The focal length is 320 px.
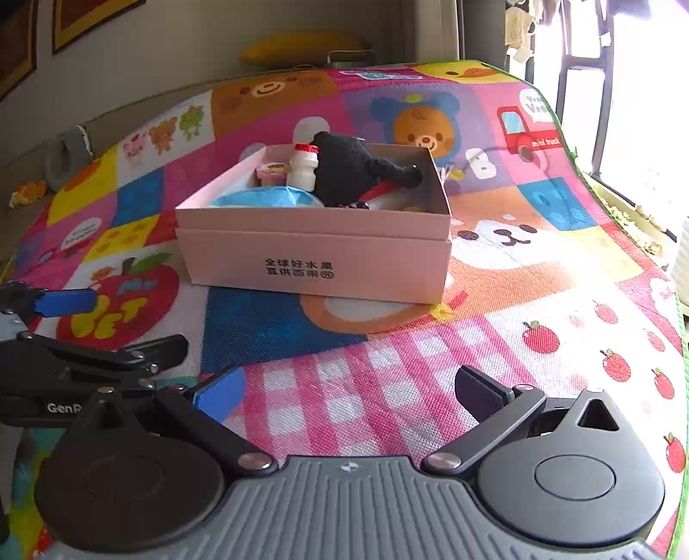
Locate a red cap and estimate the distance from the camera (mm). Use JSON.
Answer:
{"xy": [306, 148], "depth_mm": 269}

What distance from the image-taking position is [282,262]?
218 millimetres

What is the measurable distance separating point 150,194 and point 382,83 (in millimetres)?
382

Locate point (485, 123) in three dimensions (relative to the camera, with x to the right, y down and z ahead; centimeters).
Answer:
(19.5, -23.8, 39.0)

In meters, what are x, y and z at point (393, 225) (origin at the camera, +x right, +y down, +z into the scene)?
(0.027, -0.039, 0.193)

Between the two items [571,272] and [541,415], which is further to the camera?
[571,272]

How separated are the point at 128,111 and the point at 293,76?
996mm

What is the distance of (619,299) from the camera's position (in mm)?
231

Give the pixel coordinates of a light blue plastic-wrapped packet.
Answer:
[267, 200]

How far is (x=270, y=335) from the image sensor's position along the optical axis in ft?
0.67

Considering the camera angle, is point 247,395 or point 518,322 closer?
point 247,395

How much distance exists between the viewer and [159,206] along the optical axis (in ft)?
1.29

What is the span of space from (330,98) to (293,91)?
0.06 meters

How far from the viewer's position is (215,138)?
1.340 ft

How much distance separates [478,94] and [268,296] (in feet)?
1.36

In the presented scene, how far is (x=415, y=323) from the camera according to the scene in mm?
210

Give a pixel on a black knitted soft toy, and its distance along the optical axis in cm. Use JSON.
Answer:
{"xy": [351, 172], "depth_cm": 28.1}

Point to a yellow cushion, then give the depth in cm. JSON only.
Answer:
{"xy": [302, 45], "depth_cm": 78.7}

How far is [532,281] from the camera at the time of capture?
0.24 m

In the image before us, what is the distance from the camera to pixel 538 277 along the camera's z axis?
0.25m

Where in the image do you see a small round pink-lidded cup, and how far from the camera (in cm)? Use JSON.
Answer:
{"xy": [272, 172], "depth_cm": 32.8}

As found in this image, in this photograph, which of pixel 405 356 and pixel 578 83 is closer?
pixel 405 356
